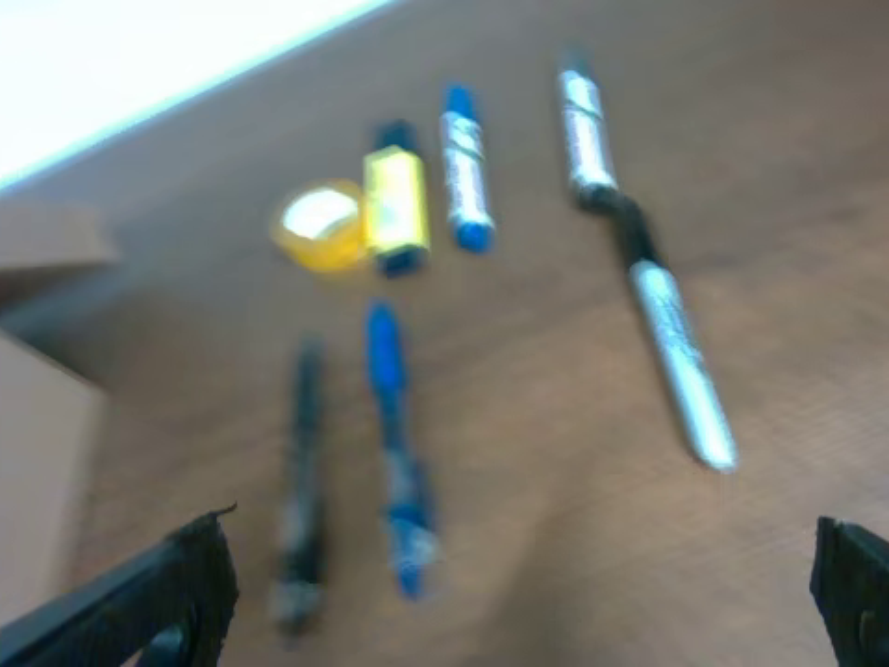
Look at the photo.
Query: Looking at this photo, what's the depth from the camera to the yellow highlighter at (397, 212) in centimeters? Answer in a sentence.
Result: It's roughly 31.7 cm from the lens.
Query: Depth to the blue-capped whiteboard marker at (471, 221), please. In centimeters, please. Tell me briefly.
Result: 29.8 cm, roughly.
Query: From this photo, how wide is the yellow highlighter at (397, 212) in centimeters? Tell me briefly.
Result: Probably around 3.3 cm.
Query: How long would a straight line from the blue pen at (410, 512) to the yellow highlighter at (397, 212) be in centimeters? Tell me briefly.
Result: Estimated: 16.3 cm.
